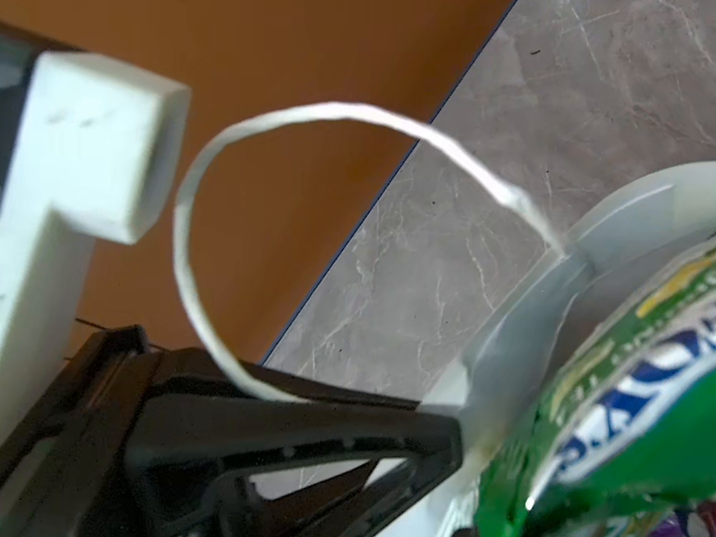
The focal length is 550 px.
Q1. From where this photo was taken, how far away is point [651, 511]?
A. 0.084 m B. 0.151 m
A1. A

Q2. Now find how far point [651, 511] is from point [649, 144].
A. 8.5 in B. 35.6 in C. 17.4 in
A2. C

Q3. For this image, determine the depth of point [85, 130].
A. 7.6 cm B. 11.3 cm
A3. B

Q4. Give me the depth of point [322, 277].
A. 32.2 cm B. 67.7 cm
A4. B

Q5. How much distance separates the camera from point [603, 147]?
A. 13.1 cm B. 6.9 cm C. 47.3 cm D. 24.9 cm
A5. C

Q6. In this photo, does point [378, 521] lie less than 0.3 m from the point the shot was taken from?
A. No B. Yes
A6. B

